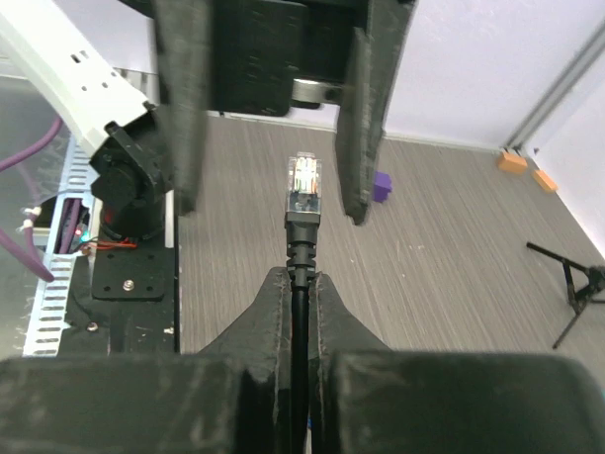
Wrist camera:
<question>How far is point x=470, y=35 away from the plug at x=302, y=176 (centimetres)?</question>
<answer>Looks like 72.2 cm.</answer>
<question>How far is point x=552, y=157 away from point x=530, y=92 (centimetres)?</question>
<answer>Looks like 14.1 cm.</answer>
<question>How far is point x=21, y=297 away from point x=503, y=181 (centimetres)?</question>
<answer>Looks like 76.4 cm.</answer>
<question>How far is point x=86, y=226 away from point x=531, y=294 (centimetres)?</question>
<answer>Looks like 59.8 cm.</answer>
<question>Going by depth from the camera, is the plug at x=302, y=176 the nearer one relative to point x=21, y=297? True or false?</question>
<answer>True.</answer>
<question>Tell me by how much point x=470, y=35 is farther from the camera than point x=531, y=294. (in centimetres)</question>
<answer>Roughly 11.1 cm.</answer>
